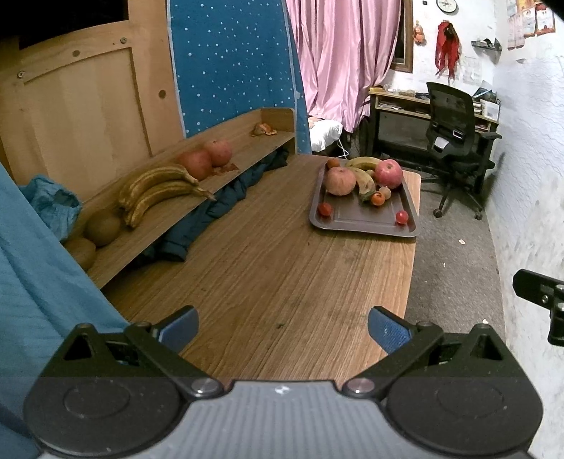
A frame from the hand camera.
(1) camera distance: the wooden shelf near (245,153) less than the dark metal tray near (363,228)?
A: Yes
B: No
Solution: B: No
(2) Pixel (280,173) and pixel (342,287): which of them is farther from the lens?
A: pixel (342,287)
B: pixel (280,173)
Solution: B: pixel (280,173)
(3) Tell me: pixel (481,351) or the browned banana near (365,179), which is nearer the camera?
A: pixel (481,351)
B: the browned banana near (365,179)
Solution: A: pixel (481,351)
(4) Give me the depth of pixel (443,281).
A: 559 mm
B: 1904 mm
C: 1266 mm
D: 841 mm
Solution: C: 1266 mm
